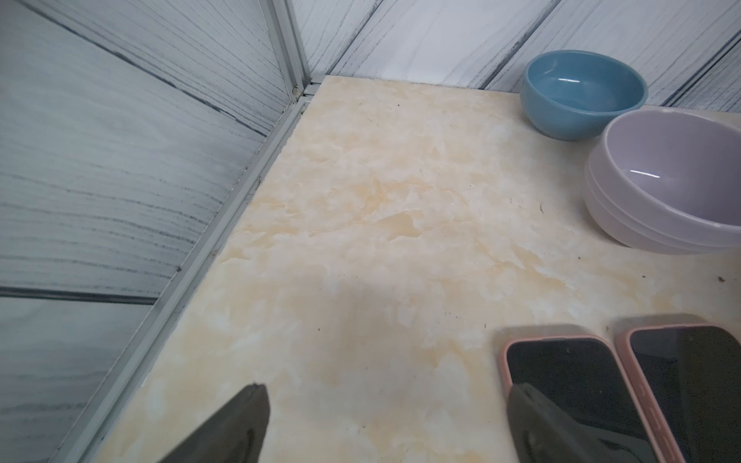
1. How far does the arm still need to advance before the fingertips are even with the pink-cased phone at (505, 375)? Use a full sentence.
Along the tool axis, the pink-cased phone at (505, 375) sits beyond the tool tip by 5.0 cm.
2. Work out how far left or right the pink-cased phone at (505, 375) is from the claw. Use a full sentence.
The side offset from the fingertips to the pink-cased phone at (505, 375) works out to 8.2 cm to the right.
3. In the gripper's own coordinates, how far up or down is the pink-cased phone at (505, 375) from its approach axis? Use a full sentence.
The TCP, moving up or down in the gripper's own frame to center on the pink-cased phone at (505, 375), needs to go 5.8 cm down.
